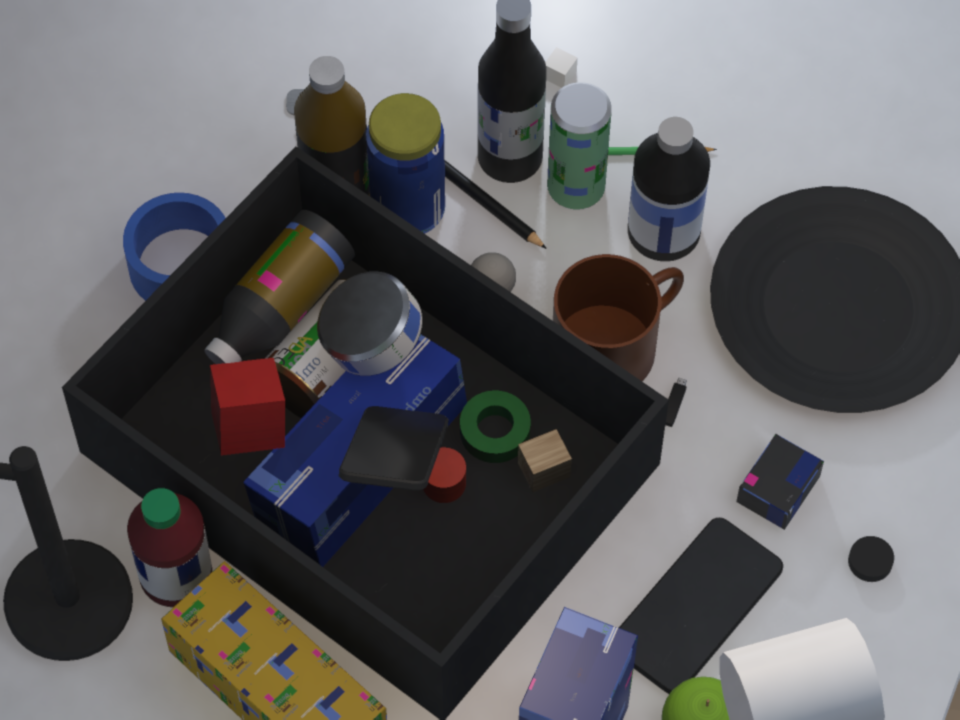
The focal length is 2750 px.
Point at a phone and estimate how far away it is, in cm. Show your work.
Location: (700, 603)
Edge pixels: (662, 576), (731, 633)
Span in the image = sqrt((731 - 662)**2 + (633 - 576)**2) = 89 px
True span ~ 7.5 cm
Distance from the camera = focal length * true span / span in the image = 2750 * 7.5 / 89 = 231.7 cm
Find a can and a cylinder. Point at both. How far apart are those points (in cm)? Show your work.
Can: at (369, 323), depth ~ 228.9 cm
Cylinder: at (447, 477), depth ~ 232.4 cm
Offset across the image ~ 14.5 cm
Depth offset = 232.4 - 228.9 = 3.5 cm
Total distance = sqrt(offset across the image**2 + depth offset**2) = sqrt(14.5**2 + 3.5**2) = 14.9 cm
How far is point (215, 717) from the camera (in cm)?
225.7
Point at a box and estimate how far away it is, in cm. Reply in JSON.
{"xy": [322, 441], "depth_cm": 229.0}
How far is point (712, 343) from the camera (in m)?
2.425
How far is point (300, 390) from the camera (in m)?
2.329
